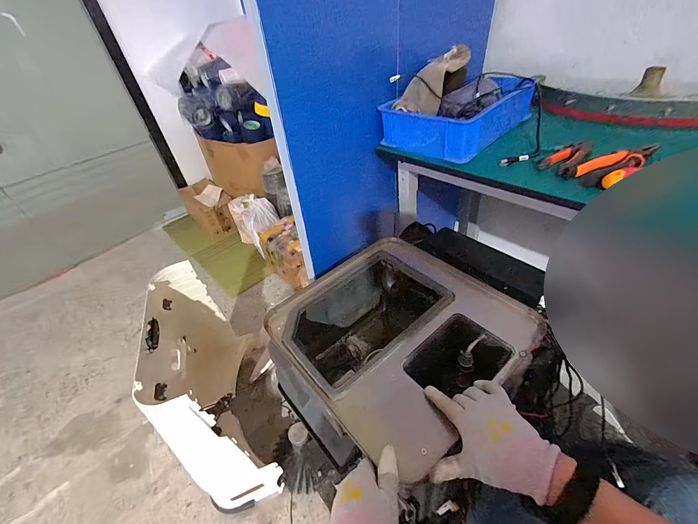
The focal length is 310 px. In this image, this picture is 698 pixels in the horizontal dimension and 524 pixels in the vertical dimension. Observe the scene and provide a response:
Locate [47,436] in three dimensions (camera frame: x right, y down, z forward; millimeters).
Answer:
(-1026, 593, 1065)

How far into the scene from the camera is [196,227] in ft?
6.660

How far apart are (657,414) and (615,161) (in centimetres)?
66.0

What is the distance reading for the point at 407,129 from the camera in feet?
2.412

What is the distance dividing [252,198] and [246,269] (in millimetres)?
379

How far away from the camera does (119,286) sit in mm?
1675

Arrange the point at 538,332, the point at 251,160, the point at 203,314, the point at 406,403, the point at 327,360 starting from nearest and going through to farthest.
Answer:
the point at 406,403, the point at 538,332, the point at 327,360, the point at 203,314, the point at 251,160

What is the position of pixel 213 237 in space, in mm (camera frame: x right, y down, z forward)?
(-814, -148, 1877)

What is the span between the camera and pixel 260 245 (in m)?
1.557

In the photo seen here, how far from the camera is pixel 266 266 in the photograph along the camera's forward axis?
1649 mm

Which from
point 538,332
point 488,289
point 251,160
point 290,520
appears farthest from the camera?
point 251,160

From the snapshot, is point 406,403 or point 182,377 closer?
point 406,403

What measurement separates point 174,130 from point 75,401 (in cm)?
153.3

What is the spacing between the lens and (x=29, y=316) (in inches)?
57.72

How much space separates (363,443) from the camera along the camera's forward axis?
42.1 cm

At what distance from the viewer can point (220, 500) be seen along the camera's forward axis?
0.824m

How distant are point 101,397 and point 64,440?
0.153 meters

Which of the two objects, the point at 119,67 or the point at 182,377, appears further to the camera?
the point at 119,67

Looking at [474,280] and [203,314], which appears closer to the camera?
[474,280]

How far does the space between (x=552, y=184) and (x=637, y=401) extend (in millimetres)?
655

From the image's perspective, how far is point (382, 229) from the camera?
1.042 m

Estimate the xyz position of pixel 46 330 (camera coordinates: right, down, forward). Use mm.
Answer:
(-1365, 309, 1412)

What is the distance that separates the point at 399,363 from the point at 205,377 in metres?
0.774
